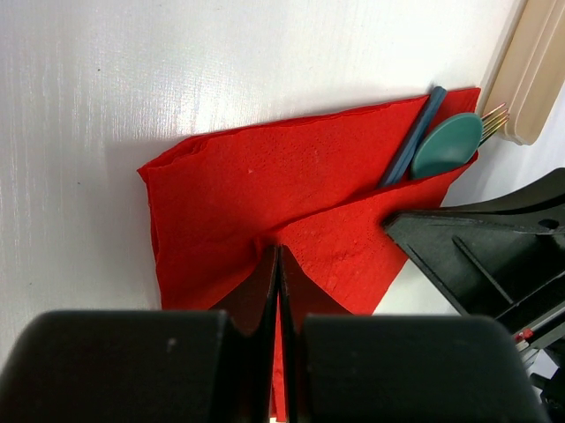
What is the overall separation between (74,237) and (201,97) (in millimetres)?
58

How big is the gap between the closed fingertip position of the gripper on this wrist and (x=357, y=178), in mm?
54

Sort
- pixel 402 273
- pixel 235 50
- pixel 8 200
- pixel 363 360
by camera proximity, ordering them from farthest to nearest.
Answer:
1. pixel 402 273
2. pixel 235 50
3. pixel 8 200
4. pixel 363 360

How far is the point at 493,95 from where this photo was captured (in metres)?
0.21

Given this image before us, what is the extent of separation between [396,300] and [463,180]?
3.69 inches

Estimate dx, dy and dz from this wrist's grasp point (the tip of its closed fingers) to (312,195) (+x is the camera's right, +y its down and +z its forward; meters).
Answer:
(0.016, -0.026, 0.002)

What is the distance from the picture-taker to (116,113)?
98mm

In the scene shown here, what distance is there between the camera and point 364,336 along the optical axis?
33mm

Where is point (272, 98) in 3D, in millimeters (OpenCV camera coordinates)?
(-4, -42, 125)

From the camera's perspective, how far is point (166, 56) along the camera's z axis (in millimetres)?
100

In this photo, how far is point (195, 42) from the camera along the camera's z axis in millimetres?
103

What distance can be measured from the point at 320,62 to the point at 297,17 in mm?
19

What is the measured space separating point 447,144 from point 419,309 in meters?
0.14

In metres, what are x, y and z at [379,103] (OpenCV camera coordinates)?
(0.044, -0.051, 0.158)

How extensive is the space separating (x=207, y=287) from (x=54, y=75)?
84 millimetres

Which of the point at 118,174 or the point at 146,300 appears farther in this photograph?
the point at 146,300

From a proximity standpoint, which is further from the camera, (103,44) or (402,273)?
(402,273)

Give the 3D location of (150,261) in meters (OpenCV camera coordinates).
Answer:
(-0.046, 0.017, 0.120)

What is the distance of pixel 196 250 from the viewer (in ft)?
0.41

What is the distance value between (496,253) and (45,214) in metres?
0.20

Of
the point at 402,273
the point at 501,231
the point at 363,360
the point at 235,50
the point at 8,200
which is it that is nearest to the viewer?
the point at 363,360

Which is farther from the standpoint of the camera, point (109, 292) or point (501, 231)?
point (501, 231)

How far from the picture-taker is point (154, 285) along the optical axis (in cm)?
12.4

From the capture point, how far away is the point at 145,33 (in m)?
0.10

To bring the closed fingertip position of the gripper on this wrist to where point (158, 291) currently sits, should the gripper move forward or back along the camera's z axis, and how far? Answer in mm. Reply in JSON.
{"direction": "back", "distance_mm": 24}

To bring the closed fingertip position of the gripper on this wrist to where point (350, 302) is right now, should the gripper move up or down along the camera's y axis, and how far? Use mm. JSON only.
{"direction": "down", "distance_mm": 33}

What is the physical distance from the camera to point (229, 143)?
118 mm
